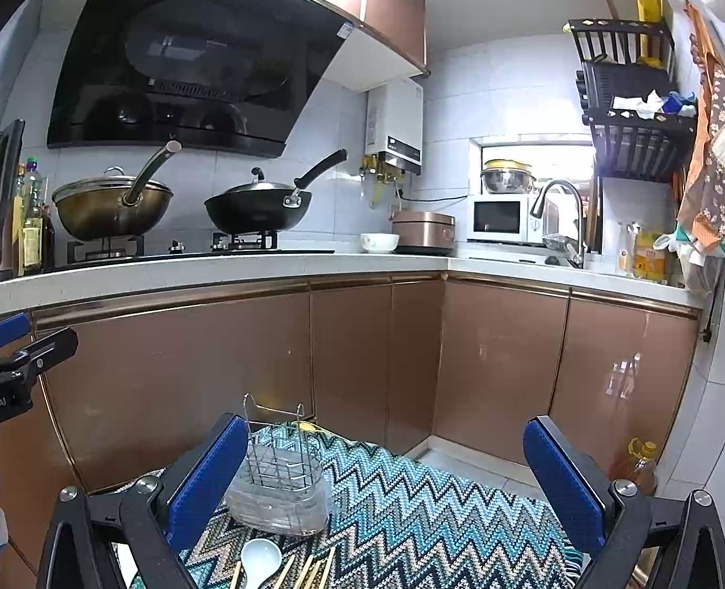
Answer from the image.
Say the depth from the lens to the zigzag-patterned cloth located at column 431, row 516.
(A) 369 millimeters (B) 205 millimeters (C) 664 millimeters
A

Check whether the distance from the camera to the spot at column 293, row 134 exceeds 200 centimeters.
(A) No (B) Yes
A

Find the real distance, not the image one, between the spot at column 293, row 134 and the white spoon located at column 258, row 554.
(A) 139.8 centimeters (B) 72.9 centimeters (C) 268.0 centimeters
A

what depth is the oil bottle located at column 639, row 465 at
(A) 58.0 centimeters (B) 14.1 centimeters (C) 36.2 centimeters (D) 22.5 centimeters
A

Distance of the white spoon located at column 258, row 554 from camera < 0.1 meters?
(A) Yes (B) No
B

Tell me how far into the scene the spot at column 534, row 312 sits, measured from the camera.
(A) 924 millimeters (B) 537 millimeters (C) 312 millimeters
A

